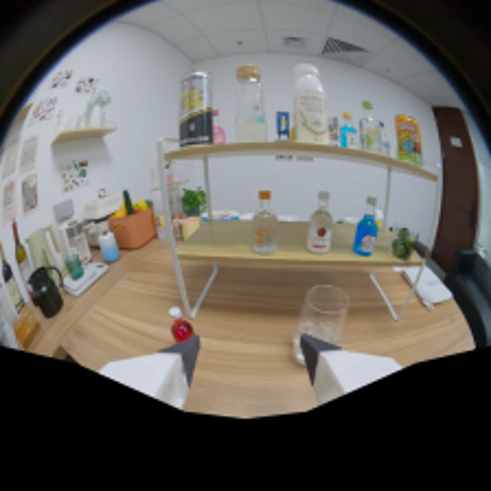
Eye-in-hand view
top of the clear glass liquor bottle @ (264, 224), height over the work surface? 24.1 centimeters.
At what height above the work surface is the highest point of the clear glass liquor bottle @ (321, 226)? 22.3 centimeters.
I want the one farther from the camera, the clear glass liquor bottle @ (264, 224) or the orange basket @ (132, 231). The orange basket.
